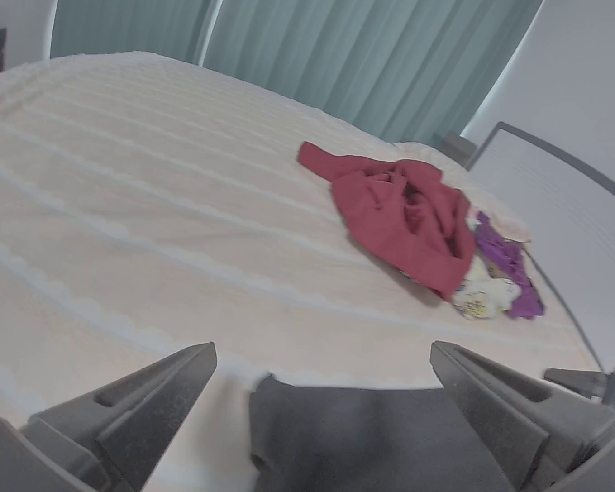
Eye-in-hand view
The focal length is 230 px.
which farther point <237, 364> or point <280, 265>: Point <280, 265>.
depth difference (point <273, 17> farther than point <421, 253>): 72.5 centimetres.
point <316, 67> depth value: 116.6 centimetres.
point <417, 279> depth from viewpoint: 25.7 centimetres.
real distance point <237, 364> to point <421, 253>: 22.4 centimetres.
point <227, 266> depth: 21.1 centimetres.
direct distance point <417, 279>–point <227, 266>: 20.8 centimetres.
